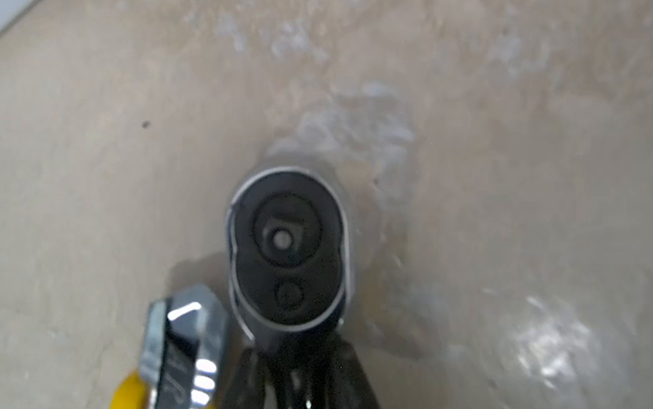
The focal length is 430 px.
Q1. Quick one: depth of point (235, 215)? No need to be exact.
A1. Approx. 9 cm.

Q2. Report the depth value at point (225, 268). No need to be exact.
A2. Approx. 10 cm.

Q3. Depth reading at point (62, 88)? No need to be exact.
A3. Approx. 10 cm.

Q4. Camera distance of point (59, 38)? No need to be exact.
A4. Approx. 10 cm.

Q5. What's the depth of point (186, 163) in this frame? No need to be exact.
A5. Approx. 10 cm.

